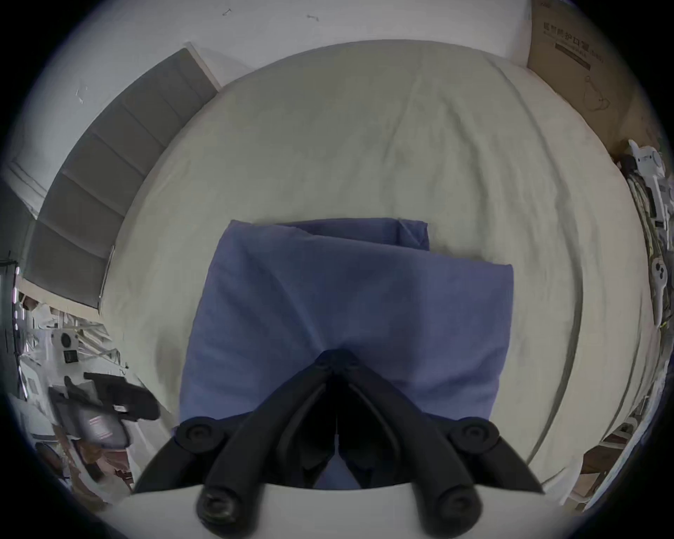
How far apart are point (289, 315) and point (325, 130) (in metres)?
0.22

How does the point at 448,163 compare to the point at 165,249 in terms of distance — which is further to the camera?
the point at 165,249

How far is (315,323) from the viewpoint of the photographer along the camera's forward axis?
12.6cm

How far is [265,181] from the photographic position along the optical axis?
202 mm

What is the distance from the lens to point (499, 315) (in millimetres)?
99

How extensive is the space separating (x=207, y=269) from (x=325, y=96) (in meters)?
0.31

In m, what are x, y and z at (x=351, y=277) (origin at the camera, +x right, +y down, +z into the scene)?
(0.010, 0.005, 0.125)

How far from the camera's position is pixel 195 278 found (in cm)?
19.1

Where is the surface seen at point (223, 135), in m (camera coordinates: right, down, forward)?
(-0.223, -0.264, 0.292)

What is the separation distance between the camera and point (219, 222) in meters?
0.20

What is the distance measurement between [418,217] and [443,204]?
0.03 meters

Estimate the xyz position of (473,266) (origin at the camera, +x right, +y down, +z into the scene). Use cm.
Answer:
(8.9, -0.2, 11.0)

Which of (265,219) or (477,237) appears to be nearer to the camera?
(477,237)

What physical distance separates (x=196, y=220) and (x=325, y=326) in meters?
0.23

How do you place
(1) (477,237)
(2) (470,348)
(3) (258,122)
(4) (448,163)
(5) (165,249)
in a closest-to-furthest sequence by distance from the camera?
(2) (470,348), (1) (477,237), (4) (448,163), (5) (165,249), (3) (258,122)

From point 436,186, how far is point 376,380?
15.6cm

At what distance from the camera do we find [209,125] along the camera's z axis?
35.8 cm

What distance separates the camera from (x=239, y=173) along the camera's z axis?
223mm

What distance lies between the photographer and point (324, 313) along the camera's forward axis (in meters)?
0.13

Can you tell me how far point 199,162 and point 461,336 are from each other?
0.45m

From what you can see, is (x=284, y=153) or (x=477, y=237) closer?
(x=477, y=237)

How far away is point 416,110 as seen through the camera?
0.616ft

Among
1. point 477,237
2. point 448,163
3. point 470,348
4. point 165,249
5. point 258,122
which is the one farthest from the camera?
point 258,122
